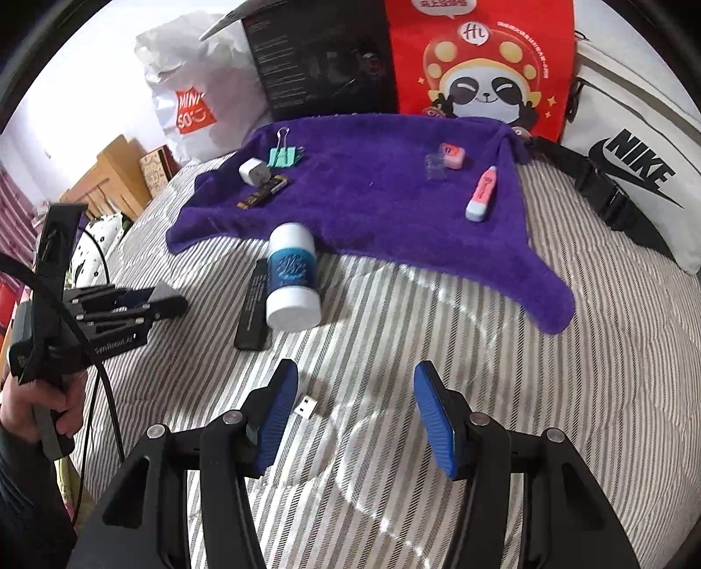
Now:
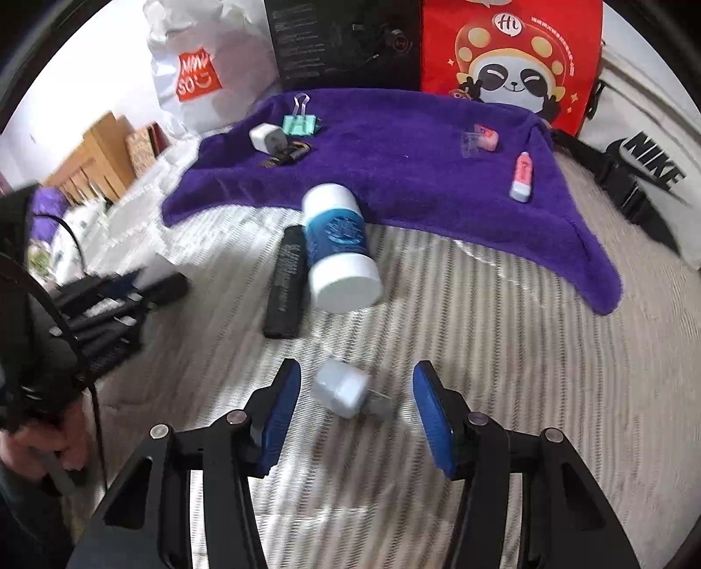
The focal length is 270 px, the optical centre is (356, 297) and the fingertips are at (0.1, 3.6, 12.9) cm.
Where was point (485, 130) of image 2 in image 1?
[451, 149]
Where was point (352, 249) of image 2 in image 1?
[295, 283]
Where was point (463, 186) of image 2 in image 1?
[414, 214]
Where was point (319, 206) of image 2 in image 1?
[276, 245]
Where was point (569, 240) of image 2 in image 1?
[508, 264]
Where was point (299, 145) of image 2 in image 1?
[278, 179]
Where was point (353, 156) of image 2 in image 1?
[323, 189]
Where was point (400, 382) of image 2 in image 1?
[333, 391]
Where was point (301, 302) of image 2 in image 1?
[264, 323]
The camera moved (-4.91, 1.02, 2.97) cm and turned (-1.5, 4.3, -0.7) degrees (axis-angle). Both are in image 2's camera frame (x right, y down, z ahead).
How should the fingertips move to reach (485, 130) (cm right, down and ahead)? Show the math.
Same point in image 1: (451, 149)
Lens distortion: too large to triangulate
Estimated depth ≈ 21.5 cm
Right of the camera ≈ 13.3 cm
Down from the camera ≈ -17.2 cm
Offset = (right, down, depth) − fingertips = (13.3, -17.2, 21.5) − (0.1, 3.6, 12.9) = (13.2, -20.8, 8.6) cm
Between the fingers? no
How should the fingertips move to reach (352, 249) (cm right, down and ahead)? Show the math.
Same point in image 1: (295, 283)
Lens distortion: small
Corrected for the turn = (295, 283) rotated by (1.5, -4.3, 0.7) degrees = (273, 275)
Parallax in x = 273 − 352 = -79 px
Pixels from centre = 273 − 356 = -83 px
Depth = (focal length × move right − pixels from centre × move ahead) / parallax = (270 × (-4.91) − (-83) × 2.97) / (-79) = (-1325.7 − (-246.51)) / (-79) = -1079.19 / (-79) = 13.7 cm
Right of the camera = (x − centre x) × depth / focal length = (352 − 356) × 13.7 / 270 = -0.2 cm
Down from the camera = (y − centre y) × depth / focal length = (249 − 297) × 13.7 / 270 = -2.4 cm
Offset = (right, down, depth) − fingertips = (-0.2, -2.4, 13.7) − (0.1, 3.6, 12.9) = (-0.3, -6.0, 0.8) cm
Between the fingers? no
